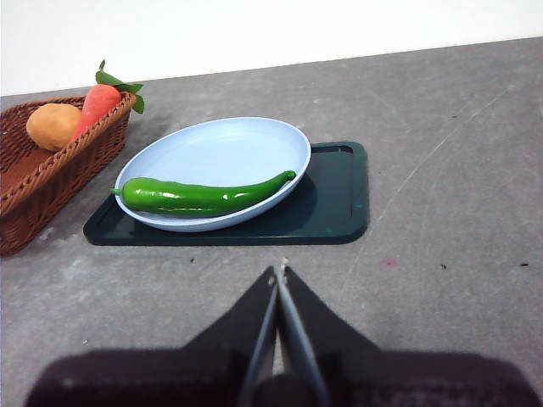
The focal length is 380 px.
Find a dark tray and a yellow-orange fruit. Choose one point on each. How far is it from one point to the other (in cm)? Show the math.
Dark tray: at (339, 199), depth ≈ 35.5 cm
Yellow-orange fruit: at (53, 125), depth ≈ 48.0 cm
Gap in the image plane ≈ 35.1 cm
Depth gap = 48.0 - 35.5 = 12.5 cm
Straight-line distance = √(gap in the image plane² + depth gap²) = √(35.1² + 12.5²) = 37.3 cm
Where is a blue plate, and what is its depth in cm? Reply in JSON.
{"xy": [220, 144], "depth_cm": 46.2}
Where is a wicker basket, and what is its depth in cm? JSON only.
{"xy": [34, 186], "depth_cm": 34.3}
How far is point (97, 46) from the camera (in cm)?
74.8
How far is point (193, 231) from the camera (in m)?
0.332
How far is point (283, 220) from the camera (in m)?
0.340
